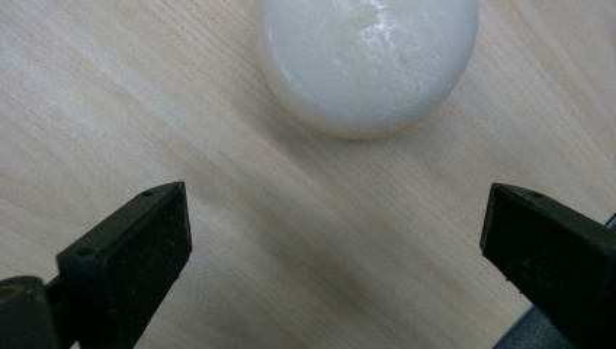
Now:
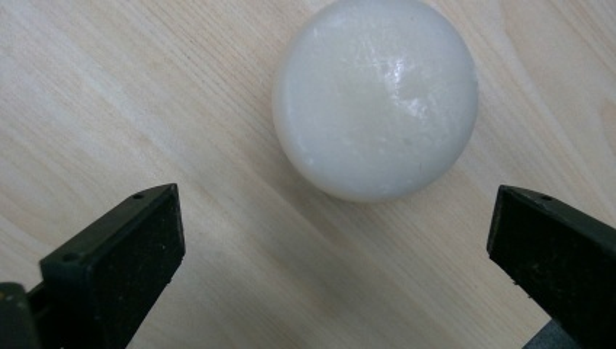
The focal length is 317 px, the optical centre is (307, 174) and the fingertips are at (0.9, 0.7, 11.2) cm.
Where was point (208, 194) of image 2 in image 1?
[196, 149]
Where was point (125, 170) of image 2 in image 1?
[106, 128]
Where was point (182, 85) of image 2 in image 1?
[160, 32]
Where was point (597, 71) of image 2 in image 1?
out of view
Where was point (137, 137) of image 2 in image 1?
[116, 91]
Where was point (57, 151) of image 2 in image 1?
[32, 112]
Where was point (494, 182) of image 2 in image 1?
[500, 120]
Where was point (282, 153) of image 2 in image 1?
[271, 98]
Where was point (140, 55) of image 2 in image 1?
[112, 3]
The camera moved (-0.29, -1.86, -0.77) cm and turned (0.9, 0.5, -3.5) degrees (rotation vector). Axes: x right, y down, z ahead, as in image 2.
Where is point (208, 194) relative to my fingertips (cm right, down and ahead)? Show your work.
Same point in image 1: (196, 149)
Lens distortion: small
With the camera's turn undone = (196, 149) rotated by (-0.9, -0.5, 3.5) degrees = (195, 147)
Disparity in y = 147 - 194 = -47 px
Pixels from centre = 147 - 174 = -27 px
Depth = (focal length · move down - pixels from centre · move ahead) / disparity = (317 · (-1.86) - (-27) · (-0.77)) / (-47) = (-589.62 - 20.79) / (-47) = -610.41 / (-47) = 13.0 cm
Right of the camera = (x - centre x) · depth / focal length = (208 - 307) · 13.0 / 317 = -4.1 cm
Down from the camera = (y - centre y) · depth / focal length = (194 - 174) · 13.0 / 317 = 0.8 cm
Offset = (right, down, depth) - fingertips = (-4.1, 0.8, 13.0) - (0.9, 0.7, 11.2) = (-5.0, 0.1, 1.8) cm
Between the fingers? no
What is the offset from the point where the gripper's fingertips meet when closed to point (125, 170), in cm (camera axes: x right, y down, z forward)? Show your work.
Same point in image 1: (106, 128)
Lens distortion: small
With the camera's turn undone = (106, 128) rotated by (-0.9, -0.5, 3.5) degrees = (106, 121)
Disparity in y = 121 - 170 = -49 px
Pixels from centre = 121 - 174 = -53 px
Depth = (focal length · move down - pixels from centre · move ahead) / disparity = (317 · (-1.86) - (-53) · (-0.77)) / (-49) = (-589.62 - 40.81) / (-49) = -630.43 / (-49) = 12.9 cm
Right of the camera = (x - centre x) · depth / focal length = (125 - 307) · 12.9 / 317 = -7.4 cm
Down from the camera = (y - centre y) · depth / focal length = (170 - 174) · 12.9 / 317 = -0.2 cm
Offset = (right, down, depth) - fingertips = (-7.4, -0.2, 12.9) - (0.9, 0.7, 11.2) = (-8.3, -0.9, 1.7) cm
Between the fingers? no
